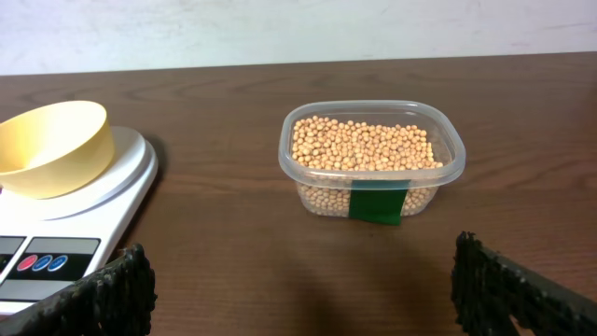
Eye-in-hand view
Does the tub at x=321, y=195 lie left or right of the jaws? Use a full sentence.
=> To line up with the tub at x=321, y=195, the gripper must shift right.
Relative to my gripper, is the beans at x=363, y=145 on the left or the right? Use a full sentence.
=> Compared with the jaws, the beans at x=363, y=145 is off to the right.
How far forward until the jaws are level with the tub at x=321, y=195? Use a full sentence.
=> The gripper's remaining advance to be level with the tub at x=321, y=195 is 16.4cm.
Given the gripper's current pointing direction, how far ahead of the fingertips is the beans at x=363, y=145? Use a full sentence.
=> Along where the gripper points, the separation between its tips and the beans at x=363, y=145 is 20.8cm.
